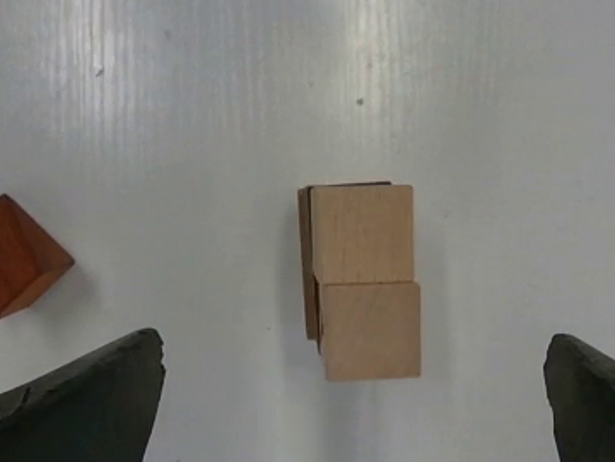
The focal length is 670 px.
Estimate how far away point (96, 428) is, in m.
0.116
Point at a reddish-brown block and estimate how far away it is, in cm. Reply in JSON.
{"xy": [14, 260], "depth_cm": 26.0}
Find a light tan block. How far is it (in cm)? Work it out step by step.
Position in the image: (371, 332)
Edges: (321, 333), (420, 330)
Size in the image = sqrt((420 - 321)^2 + (333 - 330)^2) = 99 px
Physical size ≈ 3.0 cm
Distance = focal length * physical size / size in the image = 670 * 3.0 / 99 = 20.3 cm
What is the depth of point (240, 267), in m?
0.300
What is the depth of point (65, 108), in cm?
28.4
